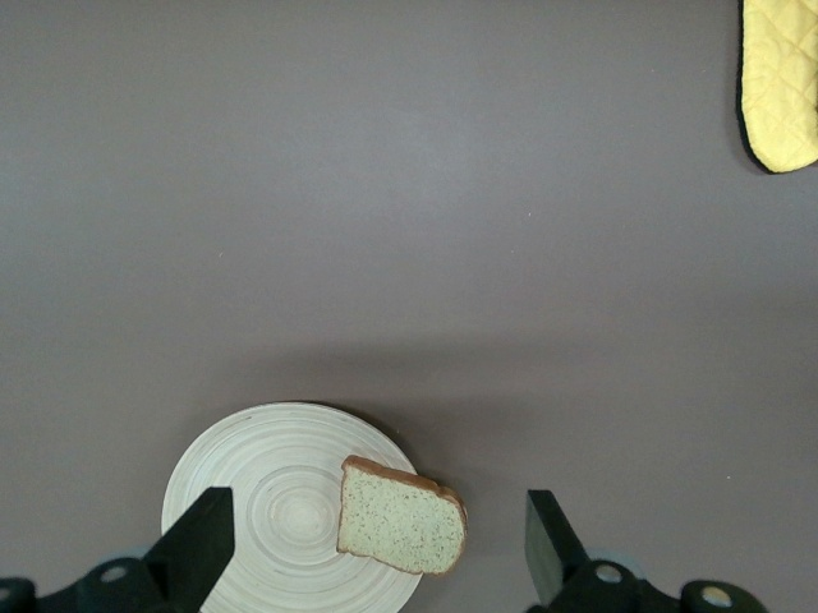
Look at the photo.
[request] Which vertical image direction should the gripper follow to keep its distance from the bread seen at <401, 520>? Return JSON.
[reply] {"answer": "up"}
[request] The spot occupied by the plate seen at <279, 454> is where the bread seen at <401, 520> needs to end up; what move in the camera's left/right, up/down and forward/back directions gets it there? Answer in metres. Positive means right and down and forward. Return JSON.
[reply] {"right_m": -0.139, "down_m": -0.062, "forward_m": 0.031}
